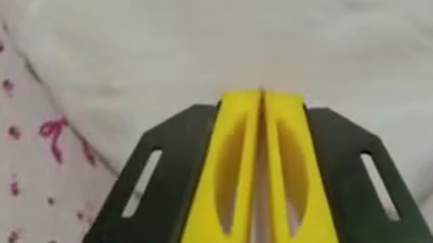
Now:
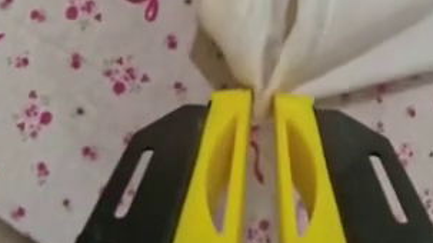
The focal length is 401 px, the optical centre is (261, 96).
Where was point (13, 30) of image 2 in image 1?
out of view
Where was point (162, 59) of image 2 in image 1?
out of view
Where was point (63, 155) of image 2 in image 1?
out of view
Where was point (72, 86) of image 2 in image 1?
out of view
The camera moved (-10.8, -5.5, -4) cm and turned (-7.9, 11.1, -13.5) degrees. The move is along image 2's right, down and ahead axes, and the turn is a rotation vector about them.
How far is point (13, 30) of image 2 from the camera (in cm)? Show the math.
Same point in image 1: out of view, so can't triangulate
Estimated depth ≈ 15.8 cm
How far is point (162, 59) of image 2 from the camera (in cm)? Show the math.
Same point in image 1: out of view, so can't triangulate
Estimated depth ≈ 17.8 cm
